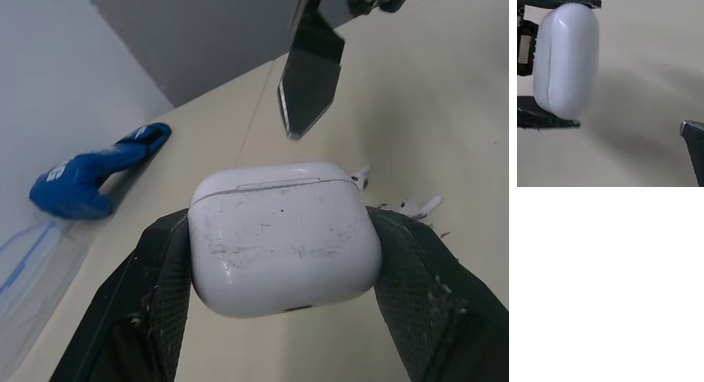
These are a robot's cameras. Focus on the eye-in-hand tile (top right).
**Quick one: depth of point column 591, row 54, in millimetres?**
129

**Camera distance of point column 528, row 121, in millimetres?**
165

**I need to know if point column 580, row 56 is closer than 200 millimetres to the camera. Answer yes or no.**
yes

